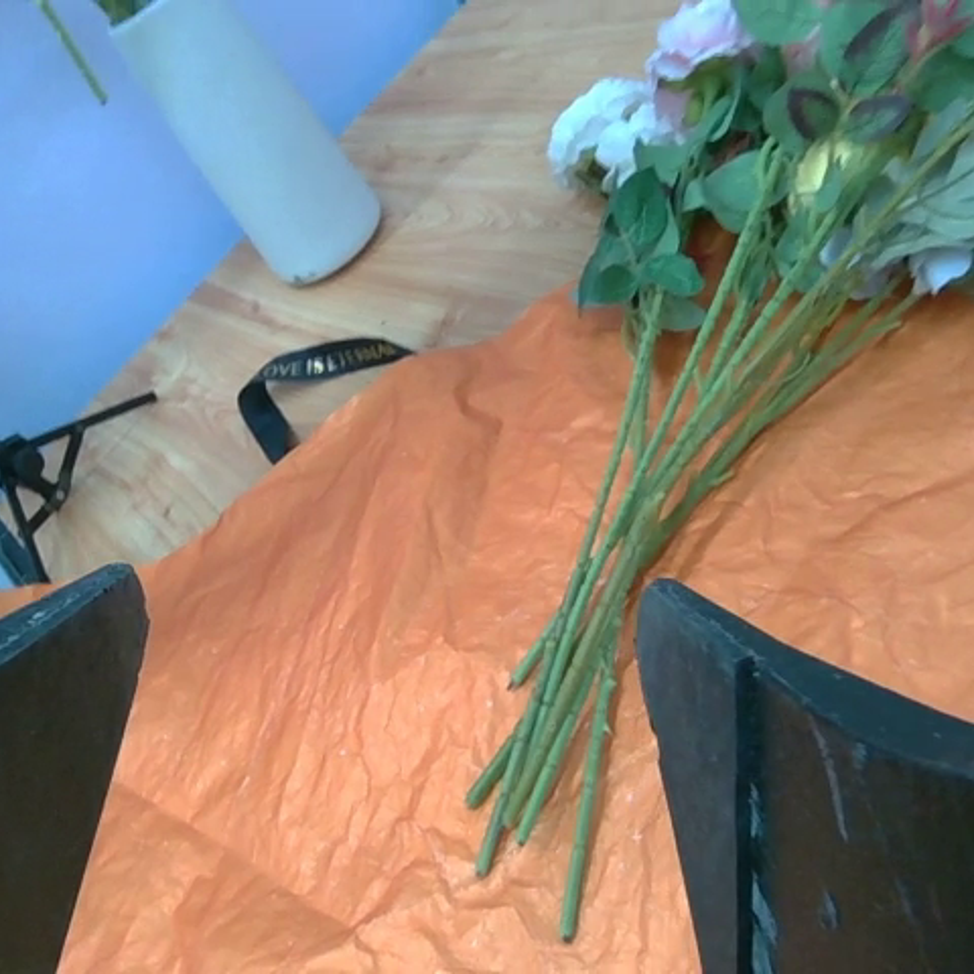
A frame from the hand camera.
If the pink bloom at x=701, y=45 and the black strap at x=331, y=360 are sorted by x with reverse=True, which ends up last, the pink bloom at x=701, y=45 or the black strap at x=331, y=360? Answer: The black strap
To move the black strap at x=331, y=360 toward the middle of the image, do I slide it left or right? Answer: Right
